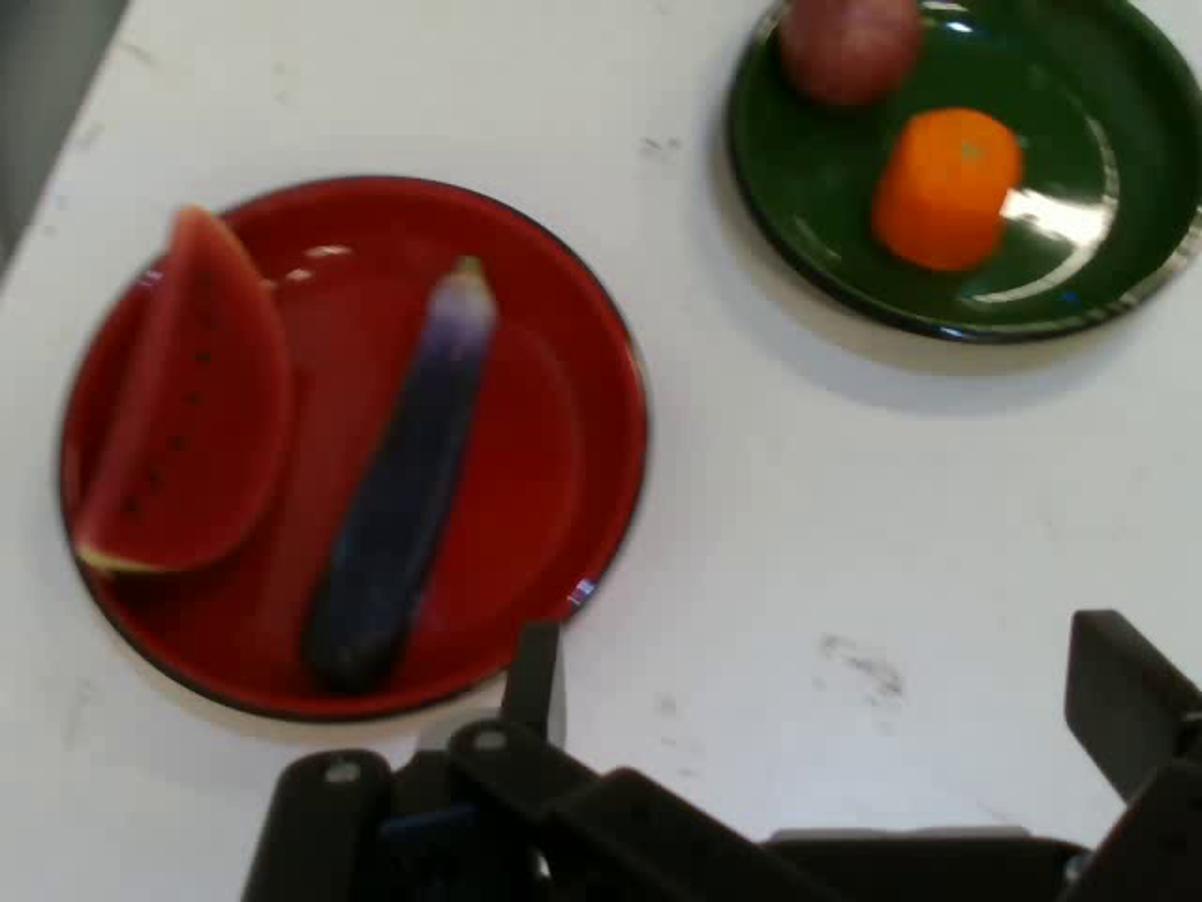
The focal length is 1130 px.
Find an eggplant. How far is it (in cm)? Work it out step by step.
Position in the image: (399, 498)
Edges: (331, 690), (486, 287)
Size in pixels = sqrt((486 - 331)^2 + (690 - 287)^2) = 432 px
Real size: about 18.2 cm
Depth = focal length * real size / size in pixels = 1130 * 18.2 / 432 = 47.6 cm
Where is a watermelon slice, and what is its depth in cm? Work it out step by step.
Position in the image: (177, 406)
Edges: (156, 574), (248, 254)
Size in pixels = sqrt((248 - 156)^2 + (574 - 254)^2) = 333 px
Real size: about 13.8 cm
Depth = focal length * real size / size in pixels = 1130 * 13.8 / 333 = 46.8 cm
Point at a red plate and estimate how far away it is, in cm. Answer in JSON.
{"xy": [562, 357], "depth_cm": 50.5}
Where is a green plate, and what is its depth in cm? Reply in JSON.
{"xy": [1107, 282], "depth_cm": 50.5}
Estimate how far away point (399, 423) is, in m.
0.462
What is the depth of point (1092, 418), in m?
0.499
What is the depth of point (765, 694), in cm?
45.4
